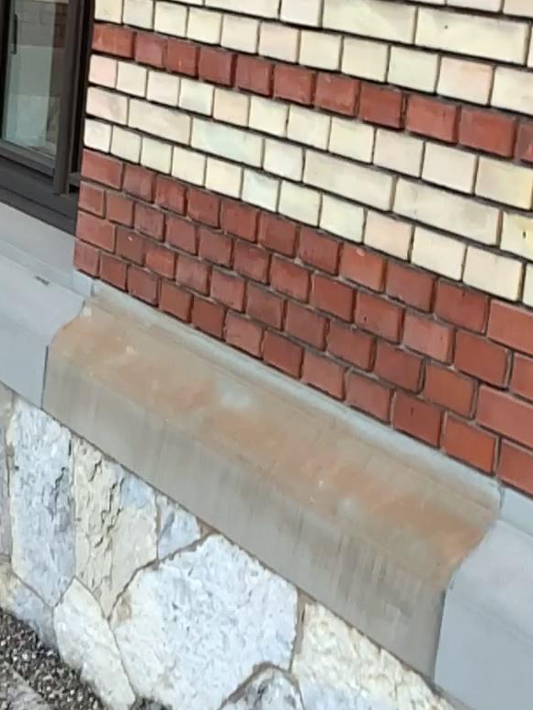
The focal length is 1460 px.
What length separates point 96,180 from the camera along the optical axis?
128 inches

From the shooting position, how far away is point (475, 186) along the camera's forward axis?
7.43ft

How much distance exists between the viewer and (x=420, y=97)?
2.35m

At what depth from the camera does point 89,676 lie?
10.5 ft

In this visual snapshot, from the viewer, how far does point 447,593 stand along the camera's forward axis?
2.25 m

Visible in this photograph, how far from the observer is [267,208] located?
107 inches

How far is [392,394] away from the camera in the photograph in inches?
97.3

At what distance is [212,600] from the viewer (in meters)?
2.83

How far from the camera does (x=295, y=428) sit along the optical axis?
103 inches

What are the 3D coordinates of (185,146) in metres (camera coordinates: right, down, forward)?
(-0.16, -0.42, 2.94)
